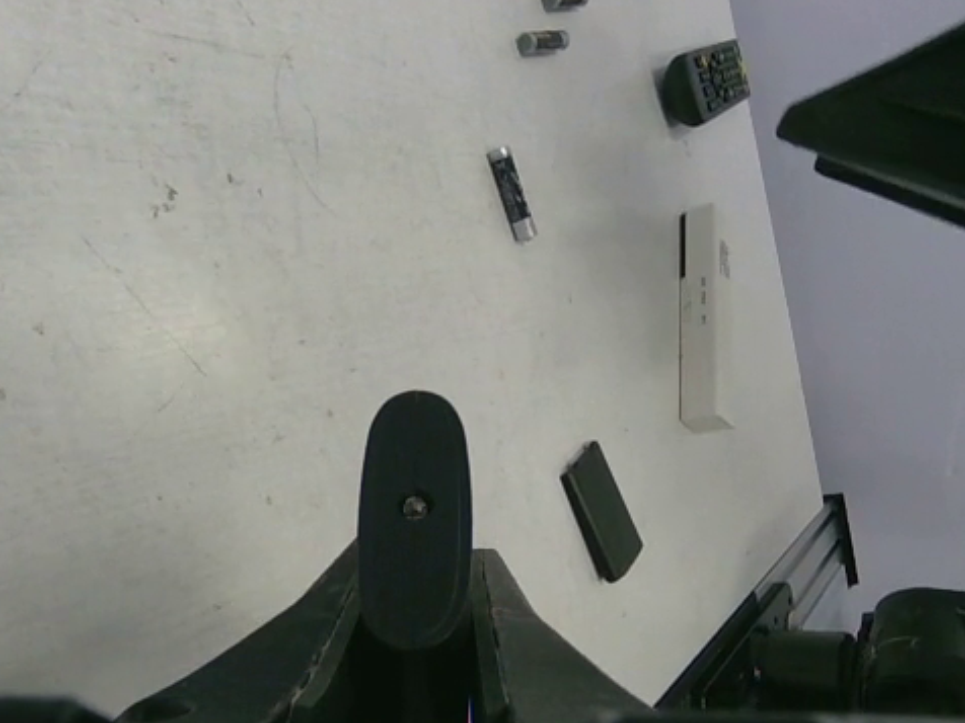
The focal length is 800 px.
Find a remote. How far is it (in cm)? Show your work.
Position in the image: (704, 84)
Opposite edges: (693, 51), (712, 119)
Apparent span = √((712 − 693)² + (119 − 51)²) = 71 px
Physical span ≈ 4.5 cm
Distance = focal length × physical span ÷ apparent span = 800 × 4.5 ÷ 71 = 50.7 cm
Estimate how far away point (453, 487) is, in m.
0.101
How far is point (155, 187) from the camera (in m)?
0.224
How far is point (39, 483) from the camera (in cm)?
19.1
